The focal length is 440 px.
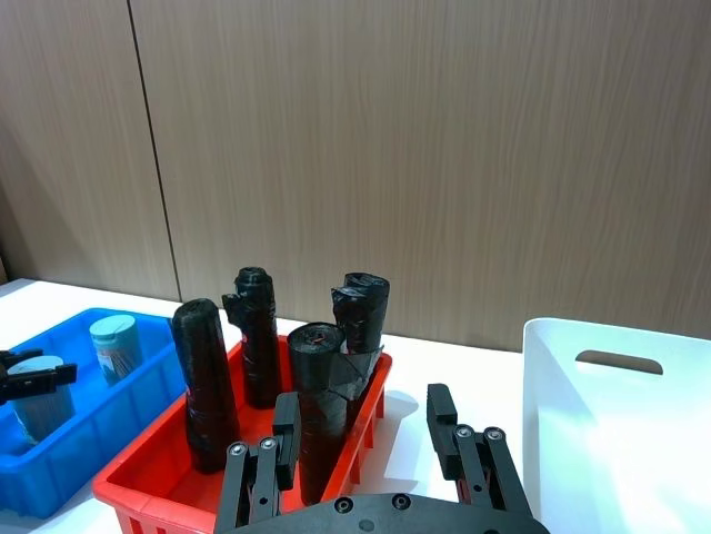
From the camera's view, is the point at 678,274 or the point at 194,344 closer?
the point at 194,344

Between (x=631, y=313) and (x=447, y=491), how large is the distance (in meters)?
0.326

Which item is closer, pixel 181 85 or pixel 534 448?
pixel 534 448

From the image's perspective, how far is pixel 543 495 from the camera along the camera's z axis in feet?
1.273

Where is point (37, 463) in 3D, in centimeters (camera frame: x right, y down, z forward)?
(-25.0, 15.5, 34.3)

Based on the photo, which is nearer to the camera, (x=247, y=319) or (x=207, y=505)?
(x=207, y=505)

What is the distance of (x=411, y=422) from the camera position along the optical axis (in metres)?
0.476

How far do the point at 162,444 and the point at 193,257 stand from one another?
0.388 meters

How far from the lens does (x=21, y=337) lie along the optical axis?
25.65 inches

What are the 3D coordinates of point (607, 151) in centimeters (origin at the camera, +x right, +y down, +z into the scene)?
(27.9, -12.7, 47.8)

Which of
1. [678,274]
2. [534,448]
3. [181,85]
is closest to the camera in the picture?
[534,448]

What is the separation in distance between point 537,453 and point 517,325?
191 millimetres

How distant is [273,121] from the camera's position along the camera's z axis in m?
0.590

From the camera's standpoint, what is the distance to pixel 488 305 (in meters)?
0.587

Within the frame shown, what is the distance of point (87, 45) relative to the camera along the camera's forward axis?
63.1 centimetres

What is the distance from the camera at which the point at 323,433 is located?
1.114 feet

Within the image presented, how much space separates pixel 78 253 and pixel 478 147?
0.707 meters

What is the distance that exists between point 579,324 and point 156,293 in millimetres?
657

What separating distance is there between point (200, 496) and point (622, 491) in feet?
1.231

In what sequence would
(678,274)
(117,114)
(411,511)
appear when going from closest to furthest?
1. (411,511)
2. (678,274)
3. (117,114)

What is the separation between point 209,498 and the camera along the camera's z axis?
15.04 inches

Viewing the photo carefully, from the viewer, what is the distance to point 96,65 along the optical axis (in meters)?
0.640

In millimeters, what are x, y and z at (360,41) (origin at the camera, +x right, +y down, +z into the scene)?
(8, -270, 521)
